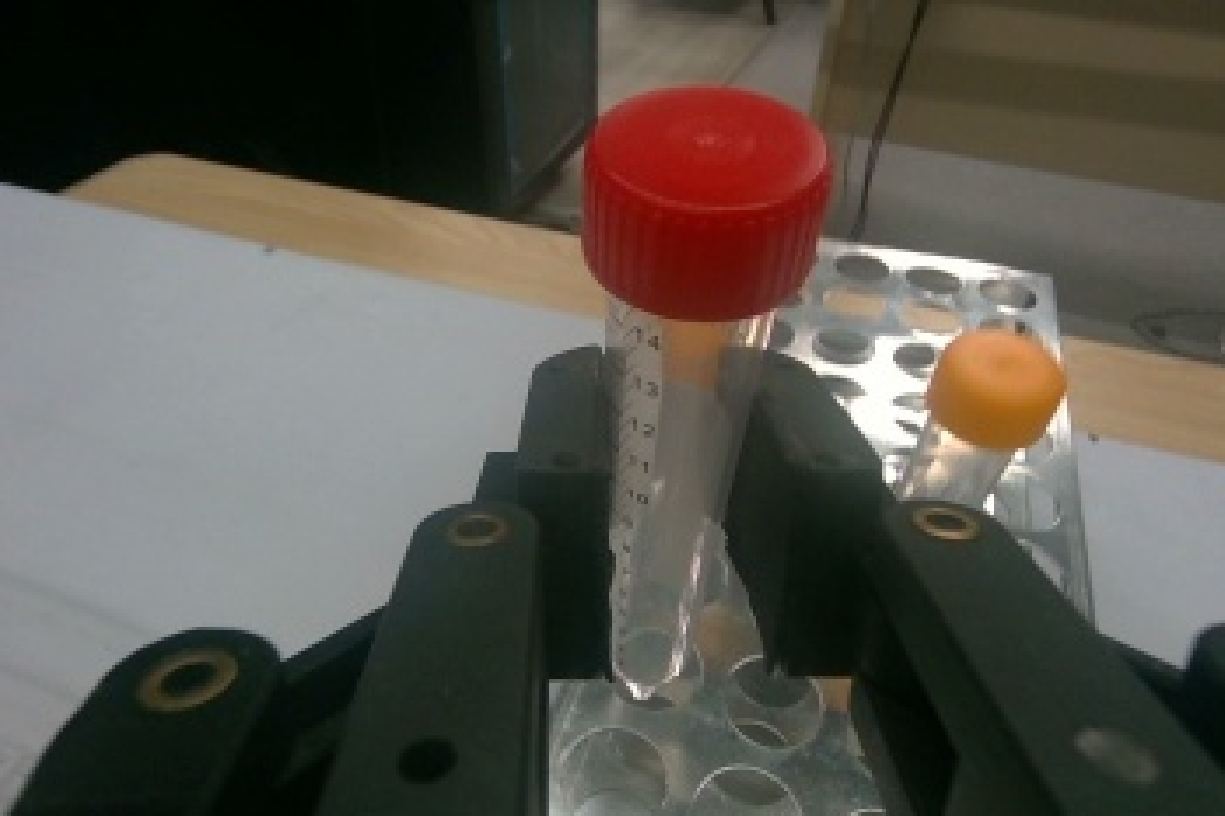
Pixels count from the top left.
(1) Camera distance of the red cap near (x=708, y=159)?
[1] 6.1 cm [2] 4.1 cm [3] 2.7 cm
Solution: 1
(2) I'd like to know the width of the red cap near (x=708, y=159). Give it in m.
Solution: 0.019 m
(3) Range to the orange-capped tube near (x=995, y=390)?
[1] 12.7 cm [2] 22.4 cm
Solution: 1
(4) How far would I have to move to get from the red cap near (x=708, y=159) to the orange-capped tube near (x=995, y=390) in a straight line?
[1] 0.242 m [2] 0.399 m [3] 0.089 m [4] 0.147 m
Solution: 3
